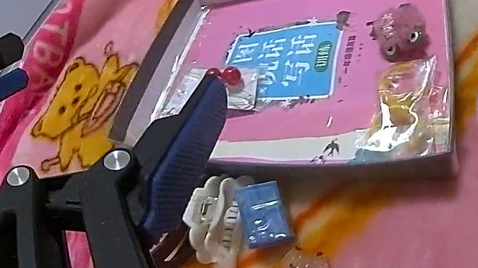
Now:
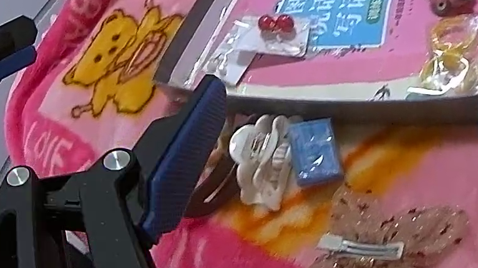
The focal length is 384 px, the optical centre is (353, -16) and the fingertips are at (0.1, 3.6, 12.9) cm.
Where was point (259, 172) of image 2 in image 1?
[209, 235]
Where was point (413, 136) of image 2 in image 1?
[364, 194]
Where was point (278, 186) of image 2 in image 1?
[232, 246]
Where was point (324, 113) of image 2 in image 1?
[271, 175]
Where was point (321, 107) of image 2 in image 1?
[267, 168]
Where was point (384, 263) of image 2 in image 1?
out of view
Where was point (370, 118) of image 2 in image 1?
[319, 176]
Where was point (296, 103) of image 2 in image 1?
[242, 164]
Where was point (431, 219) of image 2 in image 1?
out of view
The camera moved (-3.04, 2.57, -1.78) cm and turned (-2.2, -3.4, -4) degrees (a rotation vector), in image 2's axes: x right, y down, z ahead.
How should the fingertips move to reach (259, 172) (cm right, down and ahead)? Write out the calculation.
Same point in image 1: (209, 235)
Lens distortion: too large to triangulate
Estimated depth ~ 22.7 cm
Right of the camera ~ -6.3 cm
Down from the camera ~ 12.4 cm
From the fingertips = (right, down, depth) - fingertips = (-6.3, 12.4, 22.7) - (0.1, 3.6, 12.9) = (-6.4, 8.8, 9.8) cm
Would the fingertips close on that exact spot? no
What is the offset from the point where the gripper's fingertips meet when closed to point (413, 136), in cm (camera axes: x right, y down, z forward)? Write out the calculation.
Same point in image 1: (364, 194)
Lens distortion: too large to triangulate
Estimated depth ~ 24.8 cm
Right of the camera ~ 4.1 cm
Down from the camera ~ 10.5 cm
From the fingertips = (right, down, depth) - fingertips = (4.1, 10.5, 24.8) - (0.1, 3.6, 12.9) = (4.0, 6.9, 11.9) cm
Would the fingertips close on that exact spot? no
